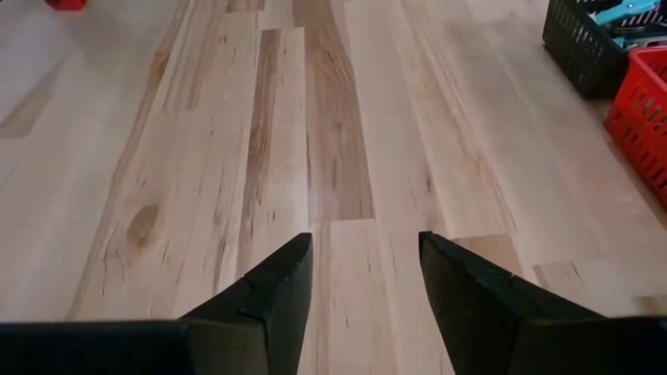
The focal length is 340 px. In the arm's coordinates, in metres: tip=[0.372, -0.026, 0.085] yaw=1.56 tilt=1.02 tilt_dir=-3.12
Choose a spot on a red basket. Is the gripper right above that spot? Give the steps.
Red basket: pixel (636, 123)
Going straight down, the gripper lands at: (368, 327)
Error right in the picture ≈ 0.186 m
Error up in the picture ≈ 0.120 m
Picture right, in the arm's axes = (cos(yaw), sin(yaw)) = (cos(1.56), sin(1.56)) = (0.011, 1.000)
Picture up, in the arm's axes = (-sin(yaw), cos(yaw)) = (-1.000, 0.011)
Move = error right * picture right + error up * picture up = 0.186 * (0.011, 1.000) + 0.120 * (-1.000, 0.011) = (-0.118, 0.187) m
Goal = tip + move = (0.372, -0.026) + (-0.118, 0.187) = (0.254, 0.161) m
Length of the move = sqrt((-0.118)^2 + 0.187^2) = 0.221 m
Lined up (within 0.02 m)? 0.221 >= 0.02, so no
